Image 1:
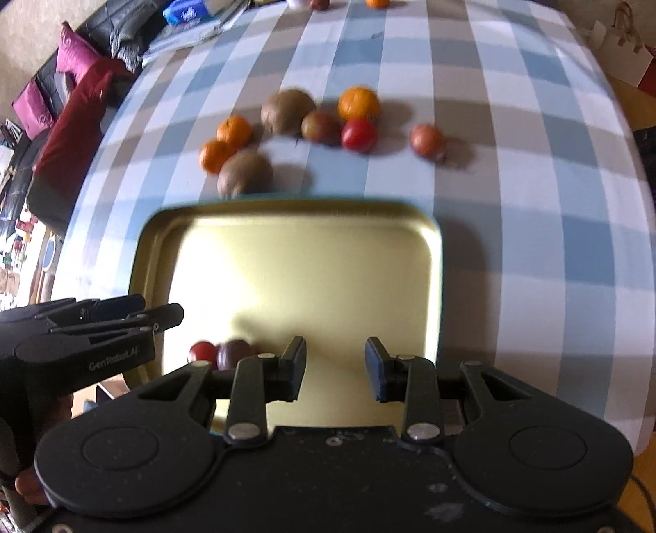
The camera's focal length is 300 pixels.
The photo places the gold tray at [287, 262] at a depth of 281 millimetres.
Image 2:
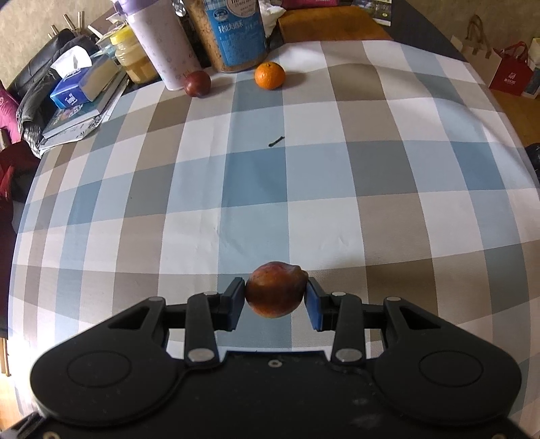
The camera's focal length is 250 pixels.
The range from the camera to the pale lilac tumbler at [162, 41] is 251 millimetres.
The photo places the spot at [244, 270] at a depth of 218 millimetres.
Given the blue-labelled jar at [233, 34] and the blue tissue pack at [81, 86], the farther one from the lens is the blue tissue pack.
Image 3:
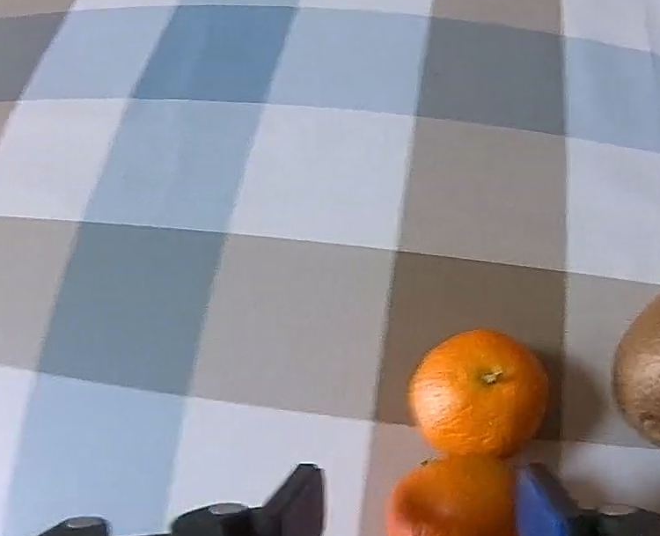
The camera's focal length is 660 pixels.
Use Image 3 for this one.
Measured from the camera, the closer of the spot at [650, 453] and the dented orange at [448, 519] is the dented orange at [448, 519].
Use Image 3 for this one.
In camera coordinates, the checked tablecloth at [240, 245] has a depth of 250 millimetres.
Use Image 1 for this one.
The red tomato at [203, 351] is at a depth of 253 millimetres.
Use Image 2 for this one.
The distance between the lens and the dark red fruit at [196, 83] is 292 millimetres.
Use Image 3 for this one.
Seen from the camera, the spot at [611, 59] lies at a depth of 283 millimetres.
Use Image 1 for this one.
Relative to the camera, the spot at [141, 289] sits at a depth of 299 millimetres.
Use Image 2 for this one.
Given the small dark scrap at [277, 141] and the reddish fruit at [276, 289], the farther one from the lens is the small dark scrap.
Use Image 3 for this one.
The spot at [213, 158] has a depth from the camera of 270 millimetres.
